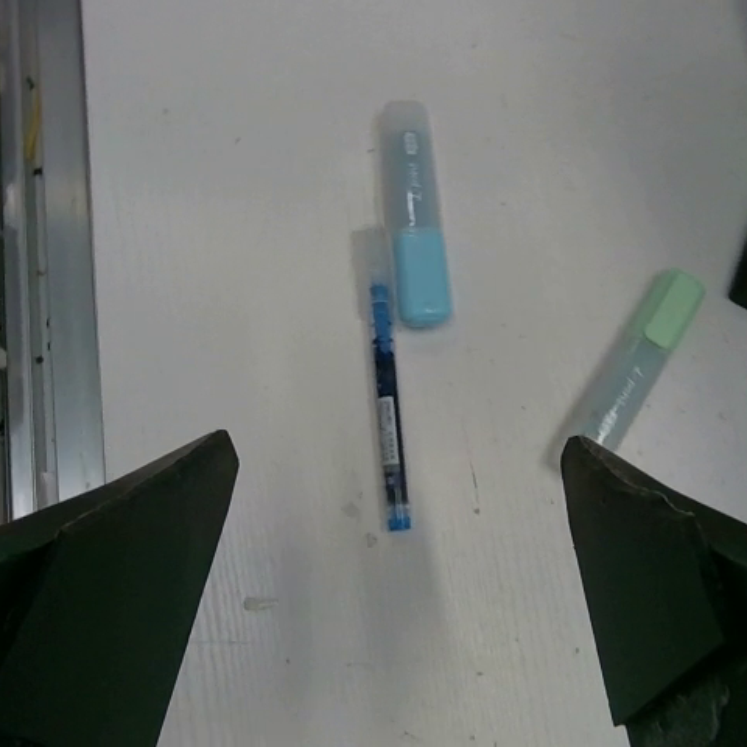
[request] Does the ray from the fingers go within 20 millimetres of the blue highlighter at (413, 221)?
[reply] no
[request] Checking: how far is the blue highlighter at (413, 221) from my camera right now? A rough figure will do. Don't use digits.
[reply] two hundred eighty-three millimetres
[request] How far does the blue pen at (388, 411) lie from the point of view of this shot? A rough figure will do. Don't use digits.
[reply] two hundred sixty-nine millimetres
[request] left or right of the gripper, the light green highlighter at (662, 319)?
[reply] right
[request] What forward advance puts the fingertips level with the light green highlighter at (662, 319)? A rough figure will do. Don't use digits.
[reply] one hundred twenty-four millimetres
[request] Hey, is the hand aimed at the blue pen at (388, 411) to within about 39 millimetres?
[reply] no
